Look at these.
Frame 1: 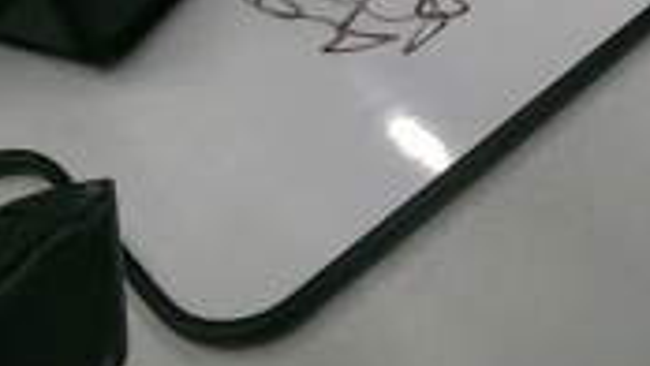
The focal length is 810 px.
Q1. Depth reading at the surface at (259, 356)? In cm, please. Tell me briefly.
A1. Looks like 14.7 cm.

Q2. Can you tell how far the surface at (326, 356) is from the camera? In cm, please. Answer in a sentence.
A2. The depth is 14.4 cm.

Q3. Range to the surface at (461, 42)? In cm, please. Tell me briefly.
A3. Roughly 17.7 cm from the viewpoint.

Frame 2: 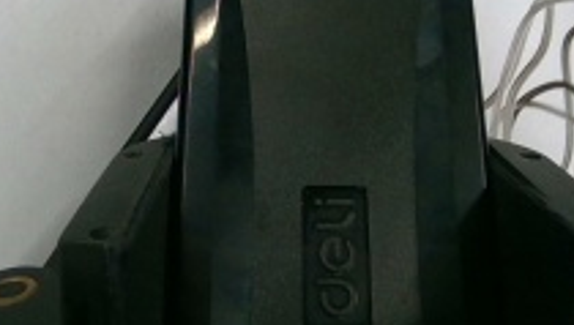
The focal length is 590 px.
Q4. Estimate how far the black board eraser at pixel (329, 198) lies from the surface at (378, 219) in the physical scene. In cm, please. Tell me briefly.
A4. Just about 0.7 cm.

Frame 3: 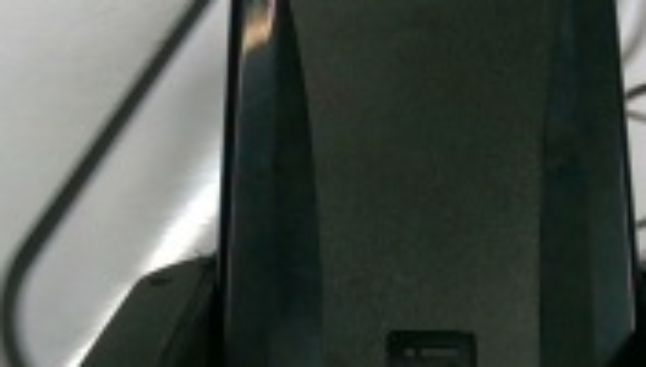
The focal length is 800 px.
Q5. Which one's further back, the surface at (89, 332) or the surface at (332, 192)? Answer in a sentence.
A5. The more distant is the surface at (89, 332).

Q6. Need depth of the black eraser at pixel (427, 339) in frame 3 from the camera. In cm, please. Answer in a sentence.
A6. The black eraser at pixel (427, 339) in frame 3 sits about 7.7 cm away.

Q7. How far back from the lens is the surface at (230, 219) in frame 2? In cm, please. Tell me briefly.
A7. 7.8 cm.

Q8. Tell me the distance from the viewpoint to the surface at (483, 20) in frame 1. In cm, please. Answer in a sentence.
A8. The camera is 18.0 cm from the surface at (483, 20) in frame 1.

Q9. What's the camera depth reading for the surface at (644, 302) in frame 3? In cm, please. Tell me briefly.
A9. Estimated at 8.0 cm.

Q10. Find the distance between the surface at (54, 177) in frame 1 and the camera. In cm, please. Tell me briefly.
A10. Estimated at 17.8 cm.

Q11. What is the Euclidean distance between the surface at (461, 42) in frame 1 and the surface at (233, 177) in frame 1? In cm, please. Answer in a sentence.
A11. It's about 5.8 cm.

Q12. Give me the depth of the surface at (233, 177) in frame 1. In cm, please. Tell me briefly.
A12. Somewhere near 16.9 cm.

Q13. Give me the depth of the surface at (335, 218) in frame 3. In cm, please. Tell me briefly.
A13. Roughly 8.2 cm.

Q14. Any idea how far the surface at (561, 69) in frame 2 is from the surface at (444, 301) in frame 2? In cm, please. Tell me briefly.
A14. Approximately 8.0 cm.

